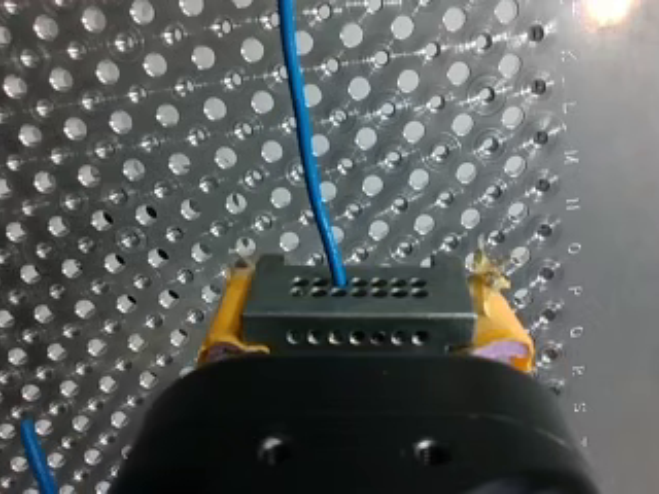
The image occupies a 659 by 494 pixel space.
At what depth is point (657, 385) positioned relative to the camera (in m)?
0.284

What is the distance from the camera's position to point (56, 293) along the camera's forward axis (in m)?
0.294

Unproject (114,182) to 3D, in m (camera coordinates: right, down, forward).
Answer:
(-0.093, -0.028, 0.272)

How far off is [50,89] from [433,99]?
158mm

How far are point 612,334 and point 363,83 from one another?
159 mm

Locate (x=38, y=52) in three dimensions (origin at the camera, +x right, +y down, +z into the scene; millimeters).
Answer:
(-118, -79, 258)

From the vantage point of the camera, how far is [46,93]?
10.35 inches

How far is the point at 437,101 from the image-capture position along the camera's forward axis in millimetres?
251

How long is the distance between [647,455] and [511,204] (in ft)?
0.483

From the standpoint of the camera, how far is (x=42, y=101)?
264mm

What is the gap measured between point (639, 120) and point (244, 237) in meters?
0.173

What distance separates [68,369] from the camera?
0.305 metres

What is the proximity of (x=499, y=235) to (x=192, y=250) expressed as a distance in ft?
0.449

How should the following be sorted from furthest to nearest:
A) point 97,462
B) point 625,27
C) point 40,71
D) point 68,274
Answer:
point 97,462
point 68,274
point 40,71
point 625,27

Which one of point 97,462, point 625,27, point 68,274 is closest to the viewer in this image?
point 625,27

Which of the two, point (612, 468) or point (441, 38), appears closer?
point (441, 38)

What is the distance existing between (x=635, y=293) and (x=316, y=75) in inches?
6.66

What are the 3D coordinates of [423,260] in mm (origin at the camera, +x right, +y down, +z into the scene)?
(42, 6, 273)

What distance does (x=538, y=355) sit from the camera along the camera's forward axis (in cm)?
28.4

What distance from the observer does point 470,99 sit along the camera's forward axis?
0.818ft

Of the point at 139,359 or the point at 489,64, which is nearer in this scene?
the point at 489,64

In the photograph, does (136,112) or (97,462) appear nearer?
(136,112)

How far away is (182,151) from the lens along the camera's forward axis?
0.266 meters
